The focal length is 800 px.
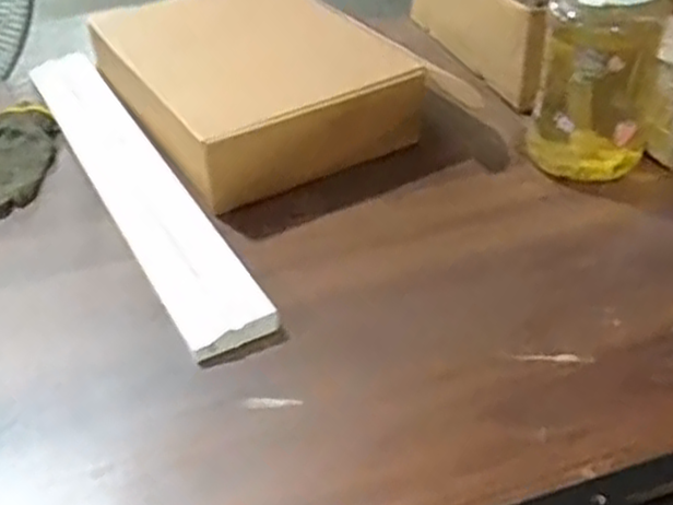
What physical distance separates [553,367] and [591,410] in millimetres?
45

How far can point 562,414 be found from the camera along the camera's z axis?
58.1 centimetres

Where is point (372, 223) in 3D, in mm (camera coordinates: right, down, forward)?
(34, -27, 756)

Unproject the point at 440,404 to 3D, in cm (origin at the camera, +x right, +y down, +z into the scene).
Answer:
(7.8, 11.3, 59.5)

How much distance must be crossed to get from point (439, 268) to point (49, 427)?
34.5cm

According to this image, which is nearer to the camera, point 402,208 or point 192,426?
point 192,426

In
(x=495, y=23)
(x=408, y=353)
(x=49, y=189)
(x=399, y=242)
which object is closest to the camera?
(x=408, y=353)

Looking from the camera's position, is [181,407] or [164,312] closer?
[181,407]

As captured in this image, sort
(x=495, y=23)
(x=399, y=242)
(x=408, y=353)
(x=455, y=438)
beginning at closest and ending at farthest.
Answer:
(x=455, y=438)
(x=408, y=353)
(x=399, y=242)
(x=495, y=23)

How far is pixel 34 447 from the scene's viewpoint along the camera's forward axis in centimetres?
57.4

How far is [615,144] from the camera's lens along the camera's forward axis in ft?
2.63

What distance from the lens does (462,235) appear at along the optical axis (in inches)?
29.04

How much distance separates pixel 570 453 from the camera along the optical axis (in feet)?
1.83

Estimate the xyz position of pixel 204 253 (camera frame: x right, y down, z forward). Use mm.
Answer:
(-116, 0, 703)

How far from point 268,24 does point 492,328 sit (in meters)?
0.49

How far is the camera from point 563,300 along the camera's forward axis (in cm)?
66.6

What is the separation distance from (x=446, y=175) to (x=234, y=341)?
12.39 inches

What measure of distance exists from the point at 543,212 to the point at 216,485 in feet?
1.30

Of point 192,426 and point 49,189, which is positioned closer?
point 192,426

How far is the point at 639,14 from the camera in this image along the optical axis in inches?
28.66

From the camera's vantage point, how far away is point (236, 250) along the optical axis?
0.71 m

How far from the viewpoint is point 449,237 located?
73.7 cm

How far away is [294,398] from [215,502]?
0.10 m
